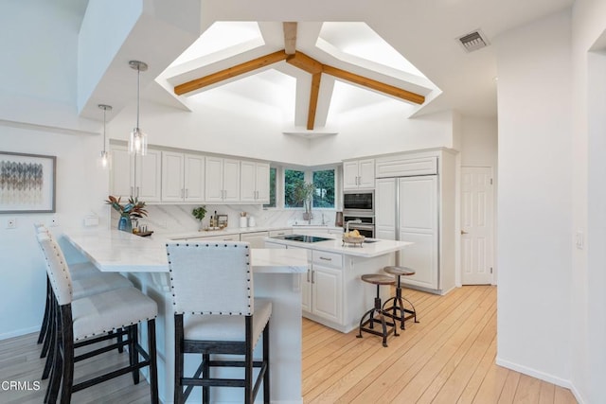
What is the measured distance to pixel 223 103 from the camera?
4875 millimetres

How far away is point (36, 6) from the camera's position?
2.92 m

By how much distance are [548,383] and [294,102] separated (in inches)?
207

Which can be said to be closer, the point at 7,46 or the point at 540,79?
the point at 540,79

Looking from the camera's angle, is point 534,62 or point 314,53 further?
point 314,53

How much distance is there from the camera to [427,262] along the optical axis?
4.37 metres

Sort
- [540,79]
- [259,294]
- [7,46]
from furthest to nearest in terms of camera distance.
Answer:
[7,46], [540,79], [259,294]

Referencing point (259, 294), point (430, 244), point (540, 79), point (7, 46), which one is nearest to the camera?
point (259, 294)

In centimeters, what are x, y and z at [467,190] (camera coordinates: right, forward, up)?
(277, 471, 19)

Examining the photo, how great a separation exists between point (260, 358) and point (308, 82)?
147 inches

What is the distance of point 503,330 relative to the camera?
237 cm

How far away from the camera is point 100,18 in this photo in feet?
7.14

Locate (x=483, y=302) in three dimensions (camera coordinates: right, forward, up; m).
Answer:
(2.53, 3.93, -1.41)

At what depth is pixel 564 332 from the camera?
209cm

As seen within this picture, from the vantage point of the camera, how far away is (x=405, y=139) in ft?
15.7

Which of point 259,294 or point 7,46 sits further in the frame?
point 7,46

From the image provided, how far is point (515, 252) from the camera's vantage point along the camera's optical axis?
91.0 inches

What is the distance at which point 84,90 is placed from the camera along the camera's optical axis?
2789 millimetres

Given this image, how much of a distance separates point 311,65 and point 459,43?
69.0 inches

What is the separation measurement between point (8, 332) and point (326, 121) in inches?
209

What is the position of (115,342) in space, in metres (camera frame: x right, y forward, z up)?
(-1.85, 2.76, -1.38)

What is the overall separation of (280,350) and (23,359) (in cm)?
241

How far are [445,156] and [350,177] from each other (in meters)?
1.66
